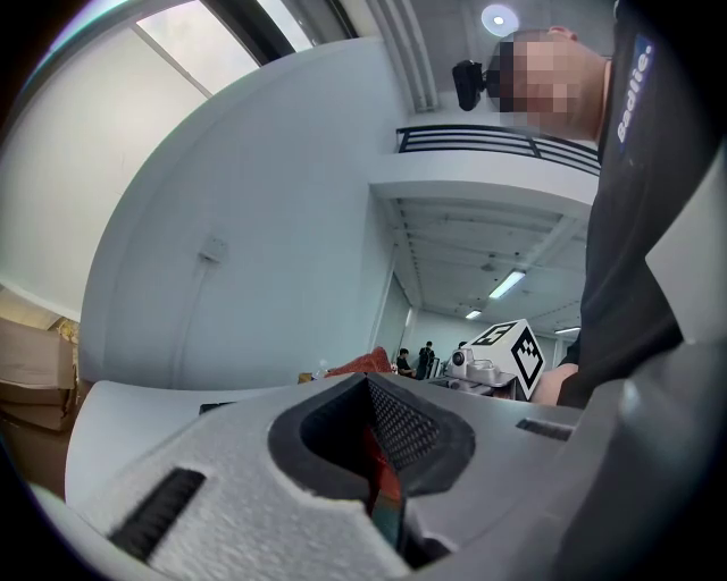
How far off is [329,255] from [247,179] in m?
0.67

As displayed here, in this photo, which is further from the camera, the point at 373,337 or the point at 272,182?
the point at 373,337

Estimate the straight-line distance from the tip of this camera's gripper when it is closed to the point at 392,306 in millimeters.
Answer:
3452

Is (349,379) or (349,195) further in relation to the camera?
(349,195)

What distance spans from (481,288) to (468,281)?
36.9 cm

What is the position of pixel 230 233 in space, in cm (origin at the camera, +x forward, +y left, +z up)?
(54.4, 51.7, 21.8)

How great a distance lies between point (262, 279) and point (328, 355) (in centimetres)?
82.2

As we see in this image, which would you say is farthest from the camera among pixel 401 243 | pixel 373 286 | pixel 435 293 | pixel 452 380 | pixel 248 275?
pixel 435 293

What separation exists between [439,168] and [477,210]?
28.30 inches

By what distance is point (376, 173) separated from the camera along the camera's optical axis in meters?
1.43

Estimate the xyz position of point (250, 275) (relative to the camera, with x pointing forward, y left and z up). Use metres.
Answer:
(0.656, 0.488, 0.062)

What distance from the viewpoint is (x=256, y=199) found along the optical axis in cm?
60.9

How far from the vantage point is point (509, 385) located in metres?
0.13

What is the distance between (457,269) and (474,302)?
1.57 metres

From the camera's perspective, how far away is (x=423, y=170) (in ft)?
4.09

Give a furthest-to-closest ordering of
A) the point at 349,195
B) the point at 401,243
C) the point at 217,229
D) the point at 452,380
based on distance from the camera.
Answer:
the point at 401,243, the point at 349,195, the point at 217,229, the point at 452,380

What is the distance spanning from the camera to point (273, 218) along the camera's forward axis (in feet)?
2.31

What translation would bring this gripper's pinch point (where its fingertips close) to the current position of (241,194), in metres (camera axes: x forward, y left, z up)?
(0.437, 0.499, 0.434)

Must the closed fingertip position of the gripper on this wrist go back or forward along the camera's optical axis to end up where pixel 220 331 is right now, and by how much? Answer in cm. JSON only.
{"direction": "forward", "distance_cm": 44.5}

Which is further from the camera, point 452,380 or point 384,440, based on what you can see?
point 452,380

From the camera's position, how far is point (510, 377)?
132 mm

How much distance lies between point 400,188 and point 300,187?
0.95 meters

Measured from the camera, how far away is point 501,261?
84.15 inches

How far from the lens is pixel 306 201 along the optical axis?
86.4cm

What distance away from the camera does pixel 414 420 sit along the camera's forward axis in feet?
0.21

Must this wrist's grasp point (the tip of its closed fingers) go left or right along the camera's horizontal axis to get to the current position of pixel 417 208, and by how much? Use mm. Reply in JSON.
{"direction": "right", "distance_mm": 620}

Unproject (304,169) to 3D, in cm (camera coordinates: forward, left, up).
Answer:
(80.0, 32.5, 65.9)
